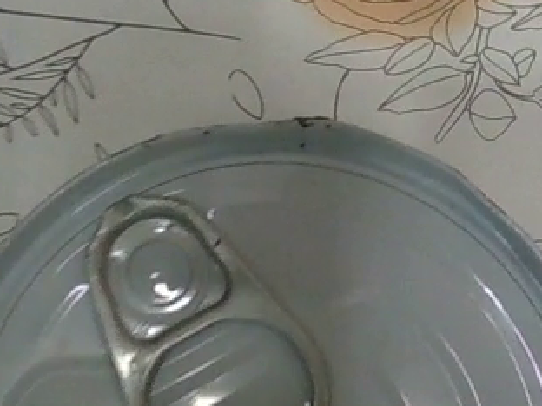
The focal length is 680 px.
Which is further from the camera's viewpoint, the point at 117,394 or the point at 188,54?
the point at 188,54

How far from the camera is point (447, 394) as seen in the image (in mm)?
74

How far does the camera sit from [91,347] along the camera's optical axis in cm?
7.5

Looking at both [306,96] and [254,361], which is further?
[306,96]

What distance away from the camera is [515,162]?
0.433 ft

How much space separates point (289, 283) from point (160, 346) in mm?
16

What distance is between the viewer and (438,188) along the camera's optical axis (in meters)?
0.080

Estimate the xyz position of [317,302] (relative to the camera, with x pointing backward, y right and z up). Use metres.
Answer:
(-0.076, 0.005, -0.011)

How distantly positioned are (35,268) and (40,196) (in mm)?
60

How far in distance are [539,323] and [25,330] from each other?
0.058 meters

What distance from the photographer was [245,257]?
0.252 ft

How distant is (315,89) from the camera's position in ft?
0.439

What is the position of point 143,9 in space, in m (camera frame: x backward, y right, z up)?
(-0.136, -0.026, 0.039)

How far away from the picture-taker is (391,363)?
2.94 inches

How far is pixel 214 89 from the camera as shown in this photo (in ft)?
0.441

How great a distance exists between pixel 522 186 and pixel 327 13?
51 mm
